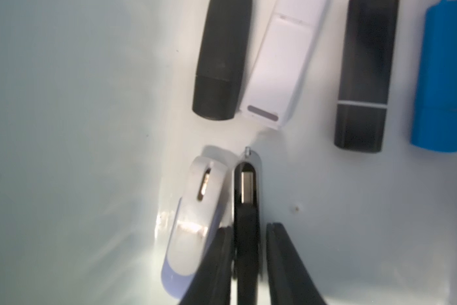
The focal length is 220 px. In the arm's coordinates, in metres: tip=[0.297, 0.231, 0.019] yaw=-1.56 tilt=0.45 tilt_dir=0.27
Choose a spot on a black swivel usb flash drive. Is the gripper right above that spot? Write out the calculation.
Black swivel usb flash drive: at (246, 237)
Where the gripper would land: (245, 245)
Gap right in the picture ≈ 0.001 m
Gap up in the picture ≈ 0.007 m
Picture right, in the arm's axes = (cos(yaw), sin(yaw)) = (cos(-1.56), sin(-1.56)) = (0.011, -1.000)
Picture up, in the arm's axes = (-sin(yaw), cos(yaw)) = (1.000, 0.011)
Move = gap right × picture right + gap up × picture up = 0.001 × (0.011, -1.000) + 0.007 × (1.000, 0.011) = (0.007, -0.001) m
Target = tip + move = (0.297, 0.231) + (0.007, -0.001) = (0.304, 0.230) m
Distance to move = √(0.007² + (-0.001)²) = 0.007 m
Lined up (within 0.02 m)? 0.007 < 0.02, so yes
